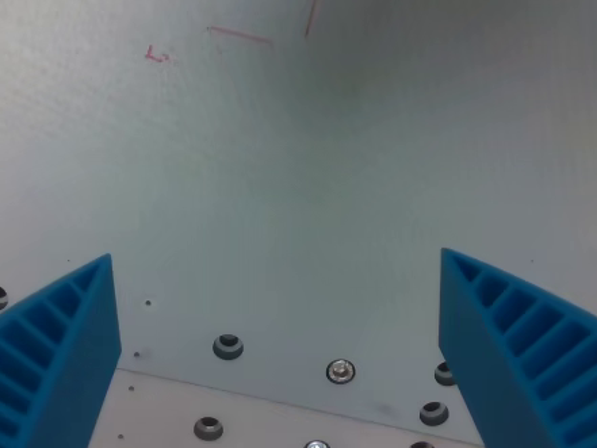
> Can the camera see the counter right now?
yes
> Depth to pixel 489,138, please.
337 millimeters
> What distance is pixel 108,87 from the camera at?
323 millimeters
